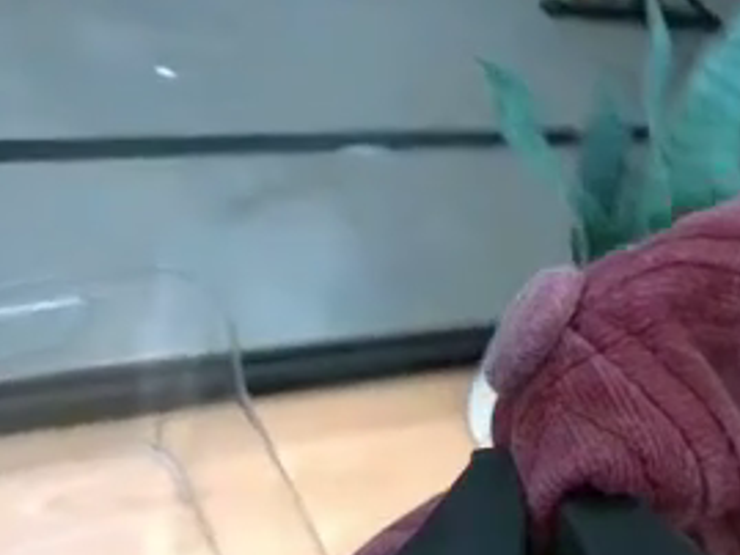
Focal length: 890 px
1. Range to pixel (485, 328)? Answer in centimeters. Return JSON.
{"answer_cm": 53}
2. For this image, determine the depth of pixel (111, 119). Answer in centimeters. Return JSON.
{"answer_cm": 206}
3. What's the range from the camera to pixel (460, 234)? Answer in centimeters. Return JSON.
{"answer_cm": 208}
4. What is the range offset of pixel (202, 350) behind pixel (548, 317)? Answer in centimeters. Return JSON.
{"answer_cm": 37}
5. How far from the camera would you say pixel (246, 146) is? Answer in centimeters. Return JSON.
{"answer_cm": 212}
